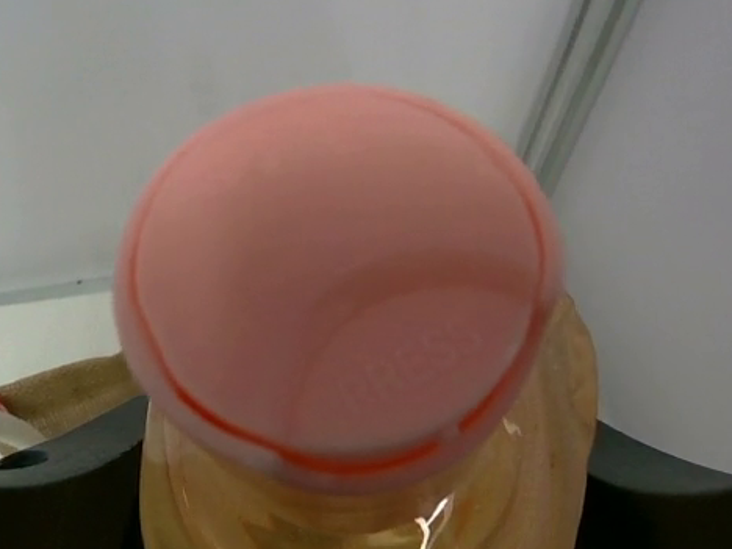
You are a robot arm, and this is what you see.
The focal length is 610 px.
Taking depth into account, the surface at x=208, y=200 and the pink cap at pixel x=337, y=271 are 1.7 cm apart.
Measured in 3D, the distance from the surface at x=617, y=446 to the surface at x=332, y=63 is 36.8 cm.
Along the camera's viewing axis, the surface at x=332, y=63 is 40.8 cm out.
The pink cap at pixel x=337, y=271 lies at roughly 6.6 cm from the camera.
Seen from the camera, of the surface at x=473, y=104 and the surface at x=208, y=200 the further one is the surface at x=473, y=104.
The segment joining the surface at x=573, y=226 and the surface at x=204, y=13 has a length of 32.9 cm.
